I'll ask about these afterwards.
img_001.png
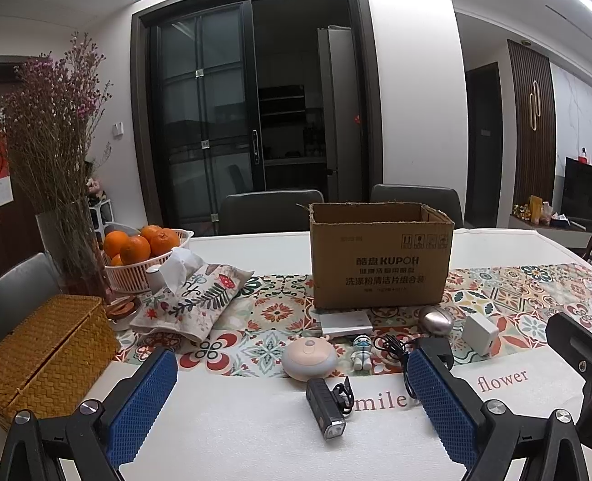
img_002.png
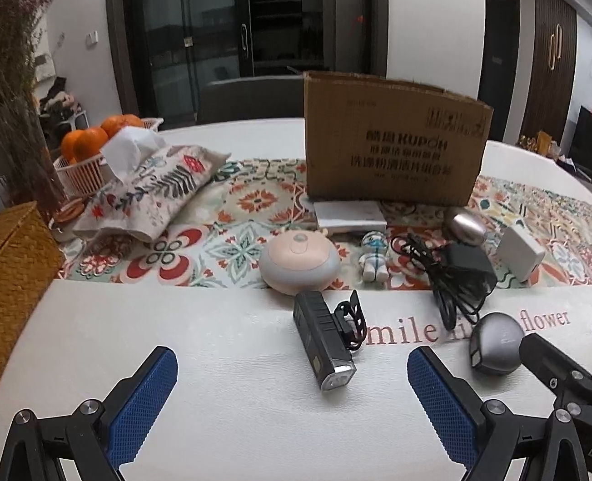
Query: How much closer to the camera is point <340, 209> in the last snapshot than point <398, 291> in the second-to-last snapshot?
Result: 123 mm.
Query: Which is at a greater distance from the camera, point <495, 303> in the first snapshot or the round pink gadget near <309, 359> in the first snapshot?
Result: Point <495, 303> in the first snapshot.
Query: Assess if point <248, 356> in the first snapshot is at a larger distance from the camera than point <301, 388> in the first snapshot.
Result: Yes.
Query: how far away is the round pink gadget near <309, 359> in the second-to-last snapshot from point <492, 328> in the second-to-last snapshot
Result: 256 mm.
